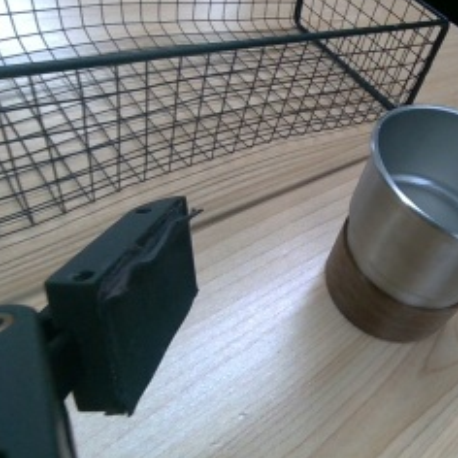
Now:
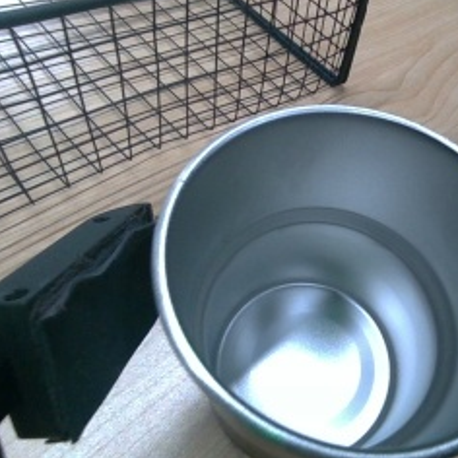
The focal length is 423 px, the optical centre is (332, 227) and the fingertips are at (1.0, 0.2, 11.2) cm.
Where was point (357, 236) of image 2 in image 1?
[436, 200]
